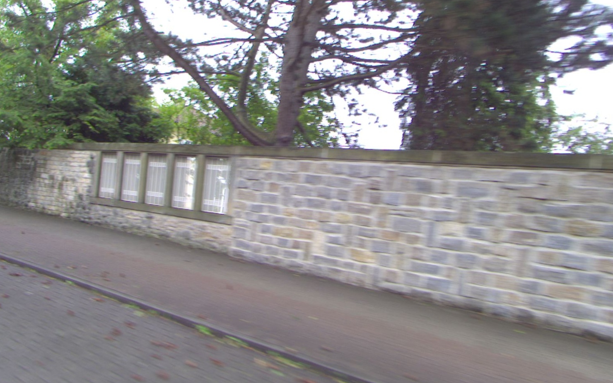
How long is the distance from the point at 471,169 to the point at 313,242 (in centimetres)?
295

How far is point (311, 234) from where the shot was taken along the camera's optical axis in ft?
25.1

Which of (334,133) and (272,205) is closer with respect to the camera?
(272,205)

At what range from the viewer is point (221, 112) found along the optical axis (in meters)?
10.2

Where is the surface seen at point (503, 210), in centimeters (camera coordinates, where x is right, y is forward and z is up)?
(289, 614, -28)

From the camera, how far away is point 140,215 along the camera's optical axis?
9.98 m

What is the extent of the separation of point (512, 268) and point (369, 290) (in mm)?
2208

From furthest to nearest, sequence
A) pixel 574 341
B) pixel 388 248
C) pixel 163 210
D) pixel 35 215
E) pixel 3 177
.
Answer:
pixel 3 177 > pixel 35 215 > pixel 163 210 > pixel 388 248 > pixel 574 341

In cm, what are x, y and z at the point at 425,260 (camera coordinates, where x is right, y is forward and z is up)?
(191, 662, -107)

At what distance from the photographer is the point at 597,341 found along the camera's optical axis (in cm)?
545

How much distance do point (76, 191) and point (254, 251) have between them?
6.41 metres

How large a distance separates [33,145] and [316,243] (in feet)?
30.0

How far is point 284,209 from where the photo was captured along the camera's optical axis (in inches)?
314

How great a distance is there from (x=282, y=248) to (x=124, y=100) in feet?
29.5

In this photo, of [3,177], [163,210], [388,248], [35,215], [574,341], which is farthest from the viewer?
[3,177]

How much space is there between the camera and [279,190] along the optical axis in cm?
805

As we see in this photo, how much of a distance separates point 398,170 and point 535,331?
9.85ft

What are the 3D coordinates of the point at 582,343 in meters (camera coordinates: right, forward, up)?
(3.52, 5.28, -1.87)

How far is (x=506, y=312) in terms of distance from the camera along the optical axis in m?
5.99

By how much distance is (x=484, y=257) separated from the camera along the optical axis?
6.23 m

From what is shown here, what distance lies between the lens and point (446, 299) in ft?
21.0

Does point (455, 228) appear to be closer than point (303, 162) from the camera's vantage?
Yes

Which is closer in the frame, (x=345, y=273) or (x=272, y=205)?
(x=345, y=273)
